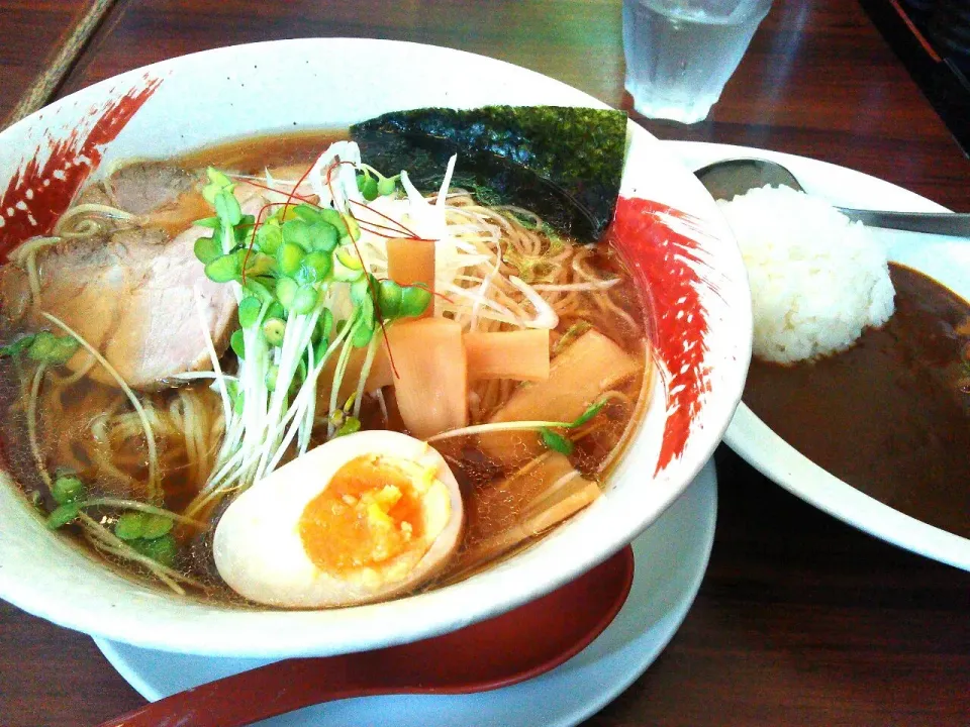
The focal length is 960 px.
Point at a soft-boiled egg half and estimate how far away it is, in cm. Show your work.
Location: (343, 524)
Endpoints: (215, 564), (458, 488)
Size in pixels = √((458 − 215)² + (564 − 488)²) = 255 px
Actual size ≈ 5.5 cm
Depth = focal length × actual size ÷ size in pixels = 960 × 5.5 ÷ 255 = 20.7 cm
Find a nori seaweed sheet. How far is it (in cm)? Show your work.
Location: (510, 157)
Endpoints: (351, 132), (621, 175)
Size in pixels = √((621 − 351)² + (175 − 132)²) = 273 px
Actual size ≈ 8.6 cm
Depth = focal length × actual size ÷ size in pixels = 960 × 8.6 ÷ 273 = 30.2 cm
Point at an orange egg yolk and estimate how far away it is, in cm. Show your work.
Location: (363, 516)
Endpoints: (307, 556), (412, 477)
Size in pixels = √((412 − 307)² + (556 − 477)²) = 131 px
Actual size ≈ 2.8 cm
Depth = focal length × actual size ÷ size in pixels = 960 × 2.8 ÷ 131 = 20.5 cm
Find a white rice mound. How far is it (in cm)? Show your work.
Location: (807, 274)
Endpoints: (757, 189), (850, 344)
Size in pixels = √((850 − 757)² + (344 − 189)²) = 181 px
Actual size ≈ 5.9 cm
Depth = focal length × actual size ÷ size in pixels = 960 × 5.9 ÷ 181 = 31.3 cm
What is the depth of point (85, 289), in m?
0.26
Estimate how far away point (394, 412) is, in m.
0.24
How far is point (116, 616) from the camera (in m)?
0.18
